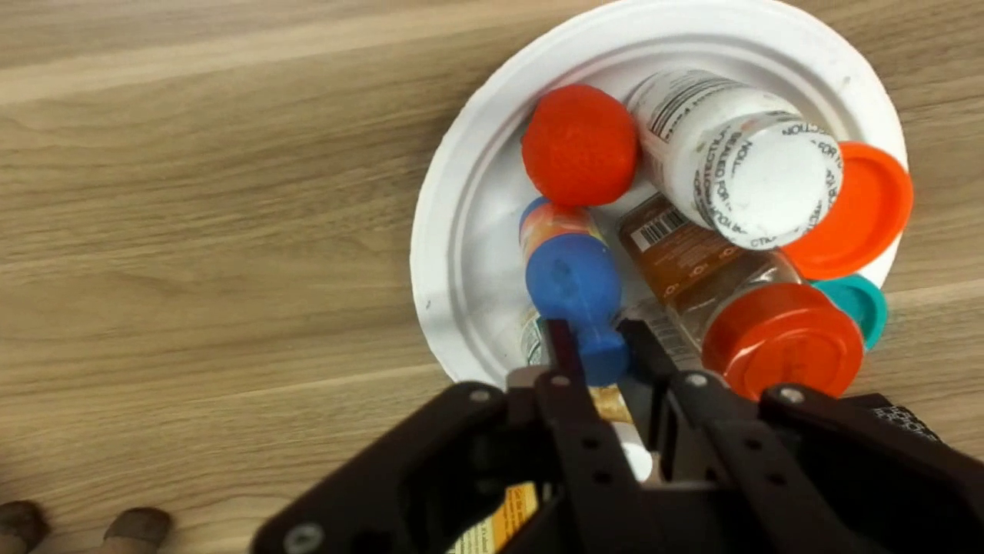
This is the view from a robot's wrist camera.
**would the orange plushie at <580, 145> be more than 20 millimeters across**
yes

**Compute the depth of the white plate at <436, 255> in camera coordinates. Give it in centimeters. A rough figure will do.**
approximately 24 centimeters

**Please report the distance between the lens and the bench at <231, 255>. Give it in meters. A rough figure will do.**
approximately 0.25 meters

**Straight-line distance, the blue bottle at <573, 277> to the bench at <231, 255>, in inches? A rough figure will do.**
approximately 6 inches

